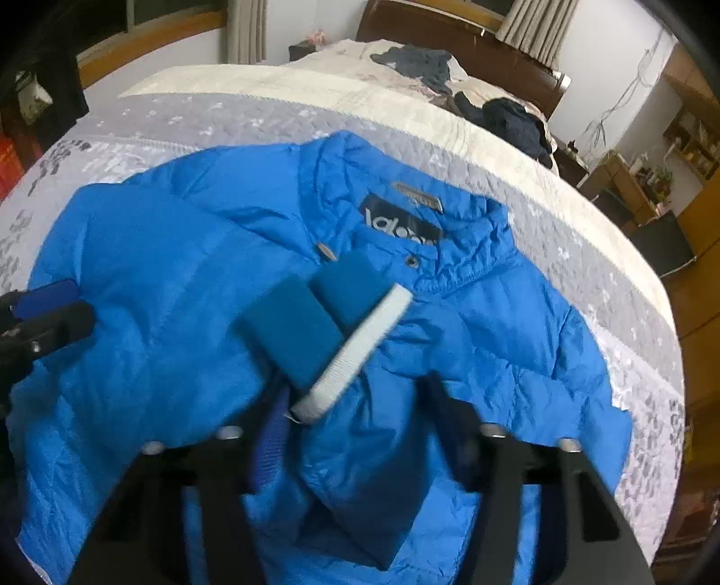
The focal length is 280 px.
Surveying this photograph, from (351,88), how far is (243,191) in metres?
0.34

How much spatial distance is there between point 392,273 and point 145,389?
0.530 feet

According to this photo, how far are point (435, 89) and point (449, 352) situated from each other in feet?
5.96

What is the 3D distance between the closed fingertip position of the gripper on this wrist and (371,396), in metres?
0.02

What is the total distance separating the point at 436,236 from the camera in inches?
7.96

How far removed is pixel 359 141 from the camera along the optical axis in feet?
0.74

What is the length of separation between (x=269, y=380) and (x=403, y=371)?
5.9 centimetres

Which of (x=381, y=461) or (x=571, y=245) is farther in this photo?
(x=571, y=245)

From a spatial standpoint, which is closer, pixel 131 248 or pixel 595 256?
pixel 131 248

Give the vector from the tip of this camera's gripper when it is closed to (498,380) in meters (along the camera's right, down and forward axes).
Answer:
(0.083, 0.008, 0.022)

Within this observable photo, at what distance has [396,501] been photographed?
9.8cm

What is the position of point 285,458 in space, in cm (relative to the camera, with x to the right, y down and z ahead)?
(-3.3, 6.6, 10.5)

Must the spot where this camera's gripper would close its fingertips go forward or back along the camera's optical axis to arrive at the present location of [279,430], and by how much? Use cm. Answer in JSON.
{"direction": "back", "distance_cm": 4.2}

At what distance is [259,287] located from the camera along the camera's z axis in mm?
135

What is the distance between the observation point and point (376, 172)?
22.3 cm

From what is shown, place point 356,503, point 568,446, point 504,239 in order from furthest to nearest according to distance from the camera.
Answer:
point 504,239 > point 356,503 > point 568,446

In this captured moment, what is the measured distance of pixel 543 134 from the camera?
1.596 ft

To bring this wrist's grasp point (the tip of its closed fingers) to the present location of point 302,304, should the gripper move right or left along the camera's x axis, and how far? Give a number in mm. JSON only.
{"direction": "left", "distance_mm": 27}

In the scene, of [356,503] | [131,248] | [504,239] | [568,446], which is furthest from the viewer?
[504,239]

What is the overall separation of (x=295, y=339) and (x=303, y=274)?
0.144 ft

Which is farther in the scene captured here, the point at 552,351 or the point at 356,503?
the point at 552,351

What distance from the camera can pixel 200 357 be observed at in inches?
4.43

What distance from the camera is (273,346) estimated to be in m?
0.11

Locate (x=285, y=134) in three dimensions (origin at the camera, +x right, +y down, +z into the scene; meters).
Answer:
(-0.083, -0.188, 0.251)

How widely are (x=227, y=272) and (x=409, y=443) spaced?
0.12 meters

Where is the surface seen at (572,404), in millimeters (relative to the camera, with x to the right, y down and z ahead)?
(150, 69, 144)

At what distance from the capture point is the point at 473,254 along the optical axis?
0.639ft
